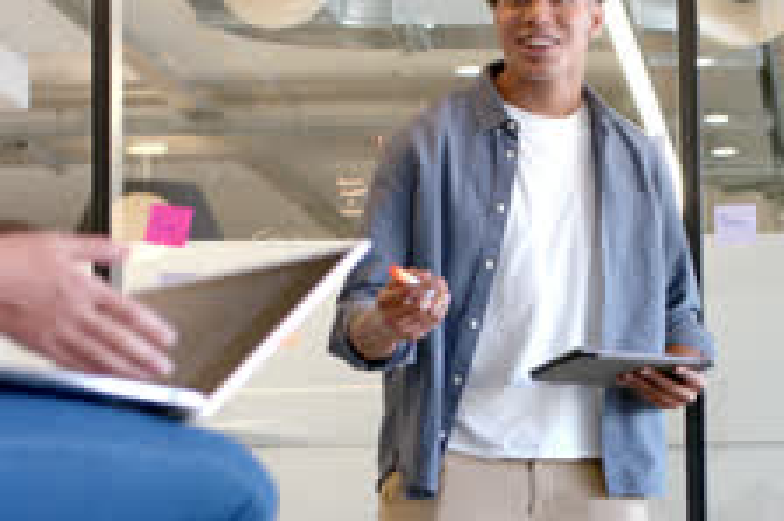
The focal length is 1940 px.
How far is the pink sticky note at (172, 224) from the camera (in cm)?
361.3
